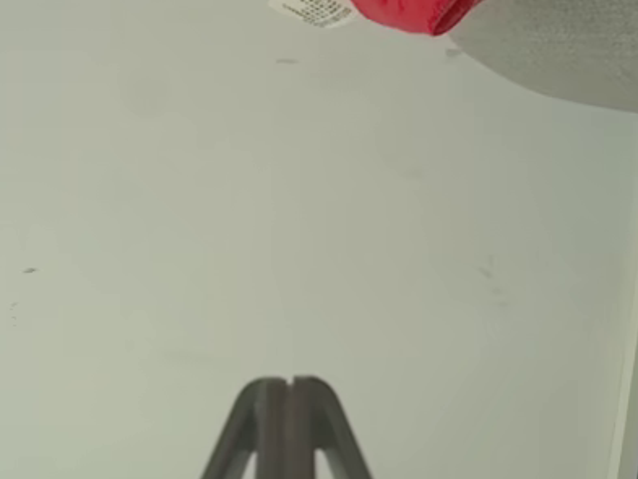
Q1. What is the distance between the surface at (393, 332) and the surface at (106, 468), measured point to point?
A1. 0.288 m

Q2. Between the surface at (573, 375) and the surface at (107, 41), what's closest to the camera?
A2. The surface at (107, 41), it seems.

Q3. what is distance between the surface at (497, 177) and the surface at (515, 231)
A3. The distance is about 0.050 m.

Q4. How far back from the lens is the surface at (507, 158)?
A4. Its depth is about 0.671 m.

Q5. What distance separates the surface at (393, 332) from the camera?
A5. That's 0.694 m.

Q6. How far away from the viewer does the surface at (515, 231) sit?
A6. It's 0.686 m away.

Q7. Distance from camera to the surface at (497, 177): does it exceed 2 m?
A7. no

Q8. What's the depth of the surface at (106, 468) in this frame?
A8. Around 0.688 m.

